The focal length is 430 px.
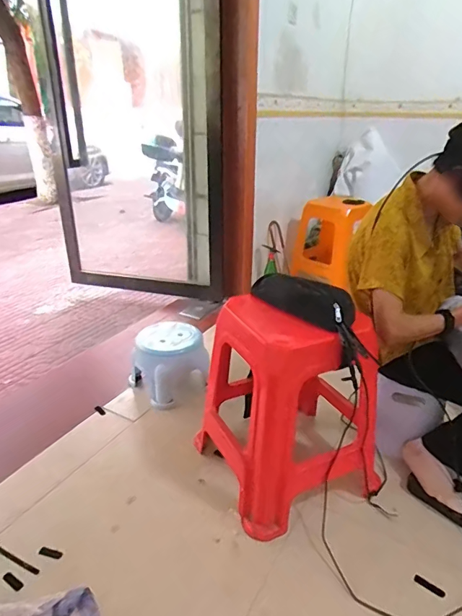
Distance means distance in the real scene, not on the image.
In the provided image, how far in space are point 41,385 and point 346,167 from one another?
7.142 ft

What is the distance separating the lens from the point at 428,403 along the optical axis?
116.3cm

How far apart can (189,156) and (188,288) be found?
2.132 ft

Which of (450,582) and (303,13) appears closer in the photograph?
(450,582)

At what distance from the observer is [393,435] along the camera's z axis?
120.9cm

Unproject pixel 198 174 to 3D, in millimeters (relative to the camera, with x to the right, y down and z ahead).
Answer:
(-154, -642, 2075)

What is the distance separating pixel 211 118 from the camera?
6.221 ft

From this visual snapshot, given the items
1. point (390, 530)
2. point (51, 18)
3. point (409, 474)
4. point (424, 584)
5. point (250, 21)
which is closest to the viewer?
point (424, 584)

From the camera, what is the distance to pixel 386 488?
112.1 centimetres

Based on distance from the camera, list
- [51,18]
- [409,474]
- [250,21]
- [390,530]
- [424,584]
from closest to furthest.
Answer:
[424,584]
[390,530]
[409,474]
[250,21]
[51,18]

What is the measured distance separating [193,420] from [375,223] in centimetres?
76.0

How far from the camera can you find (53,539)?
3.215 feet

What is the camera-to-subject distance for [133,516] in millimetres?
1049

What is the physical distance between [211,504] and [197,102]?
5.766ft

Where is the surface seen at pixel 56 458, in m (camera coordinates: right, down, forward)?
(-0.473, 0.408, 1.175)

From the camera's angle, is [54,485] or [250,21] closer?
[54,485]

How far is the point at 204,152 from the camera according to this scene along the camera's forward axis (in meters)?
2.03

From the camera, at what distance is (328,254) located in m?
2.30

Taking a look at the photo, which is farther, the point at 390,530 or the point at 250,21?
the point at 250,21

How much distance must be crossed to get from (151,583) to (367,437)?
22.59 inches

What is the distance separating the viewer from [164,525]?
3.356 feet

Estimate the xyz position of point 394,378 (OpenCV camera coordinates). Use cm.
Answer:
(43.9, 18.9, 116.3)

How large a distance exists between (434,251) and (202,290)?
45.82 inches
